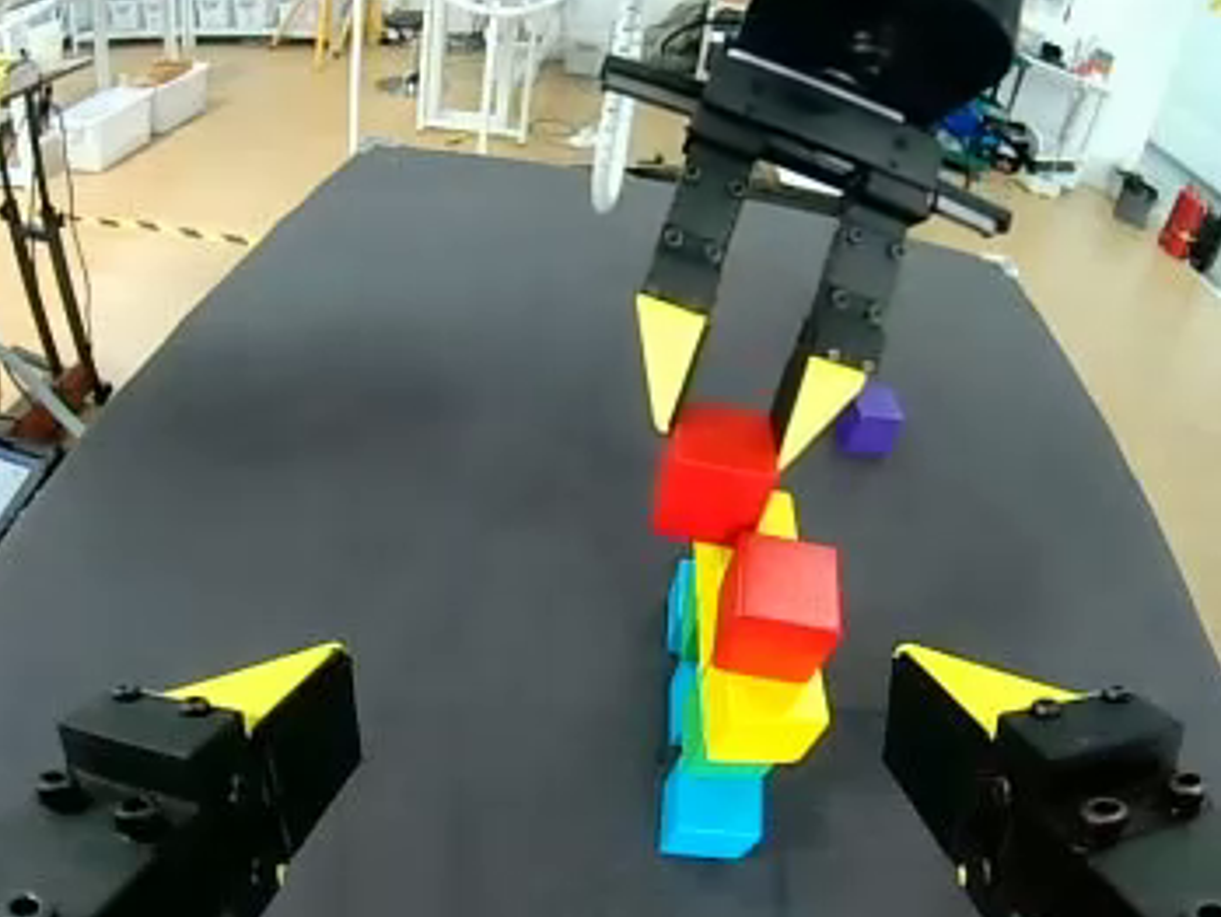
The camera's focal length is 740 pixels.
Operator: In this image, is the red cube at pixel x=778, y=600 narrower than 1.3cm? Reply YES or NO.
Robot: NO
